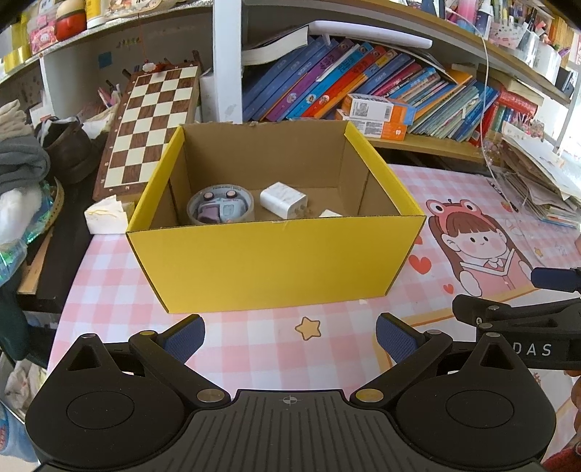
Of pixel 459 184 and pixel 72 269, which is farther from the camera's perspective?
pixel 459 184

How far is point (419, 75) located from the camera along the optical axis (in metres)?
0.437

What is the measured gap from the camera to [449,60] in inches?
20.71

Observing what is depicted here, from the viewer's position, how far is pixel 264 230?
0.190 meters

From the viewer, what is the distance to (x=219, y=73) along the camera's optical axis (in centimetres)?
34.7

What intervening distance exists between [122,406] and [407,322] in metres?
0.279

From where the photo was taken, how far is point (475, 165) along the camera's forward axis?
60.8 centimetres

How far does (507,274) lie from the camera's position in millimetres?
322

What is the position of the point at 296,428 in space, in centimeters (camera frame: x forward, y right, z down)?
(4.9, 0.1, 3.8)

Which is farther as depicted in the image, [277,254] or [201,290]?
[201,290]

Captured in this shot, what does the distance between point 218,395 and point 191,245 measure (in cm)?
14.8

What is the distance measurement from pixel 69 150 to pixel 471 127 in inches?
34.09

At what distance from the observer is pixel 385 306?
0.281 meters

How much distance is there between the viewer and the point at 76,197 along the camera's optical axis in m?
0.316

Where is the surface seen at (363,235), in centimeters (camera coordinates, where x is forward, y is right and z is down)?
(20.9, 5.7, -1.2)

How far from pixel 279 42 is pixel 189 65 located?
174 millimetres

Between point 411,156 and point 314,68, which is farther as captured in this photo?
point 411,156
